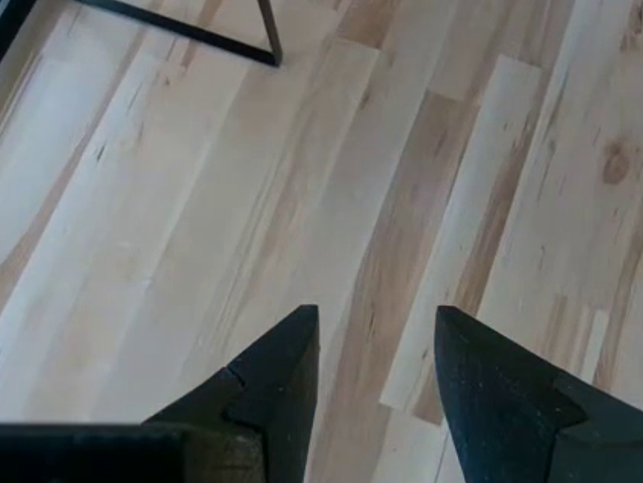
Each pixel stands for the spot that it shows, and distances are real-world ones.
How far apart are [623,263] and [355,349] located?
20.4 centimetres

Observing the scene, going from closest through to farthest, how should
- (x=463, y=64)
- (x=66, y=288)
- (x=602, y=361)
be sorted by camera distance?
(x=602, y=361) → (x=66, y=288) → (x=463, y=64)

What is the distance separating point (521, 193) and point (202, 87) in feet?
0.841

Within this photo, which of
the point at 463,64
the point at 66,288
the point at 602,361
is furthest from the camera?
the point at 463,64

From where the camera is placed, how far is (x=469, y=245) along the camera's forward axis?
0.354m

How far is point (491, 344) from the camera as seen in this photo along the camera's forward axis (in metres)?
0.083

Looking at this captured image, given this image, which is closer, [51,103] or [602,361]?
[602,361]

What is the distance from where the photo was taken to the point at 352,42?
0.392 metres

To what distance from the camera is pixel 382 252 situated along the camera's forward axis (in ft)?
1.166

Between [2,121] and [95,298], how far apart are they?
0.161 m

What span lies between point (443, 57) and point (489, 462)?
0.366 metres

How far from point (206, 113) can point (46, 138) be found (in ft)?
0.404

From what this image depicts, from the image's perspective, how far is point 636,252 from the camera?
0.349 m

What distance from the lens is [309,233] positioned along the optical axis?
360 millimetres

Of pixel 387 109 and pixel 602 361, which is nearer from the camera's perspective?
pixel 602 361

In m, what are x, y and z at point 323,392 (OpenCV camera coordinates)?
(0.001, 0.102, 0.337)

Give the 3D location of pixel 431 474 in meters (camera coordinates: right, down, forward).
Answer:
(0.073, 0.154, 0.323)

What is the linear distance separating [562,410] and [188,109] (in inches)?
14.57

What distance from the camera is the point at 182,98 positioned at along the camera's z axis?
0.386 metres

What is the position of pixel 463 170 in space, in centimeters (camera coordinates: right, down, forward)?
(10.6, -5.3, 36.7)

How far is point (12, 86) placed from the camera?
392 mm

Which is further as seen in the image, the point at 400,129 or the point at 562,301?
the point at 400,129

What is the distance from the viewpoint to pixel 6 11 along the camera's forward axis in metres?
0.389
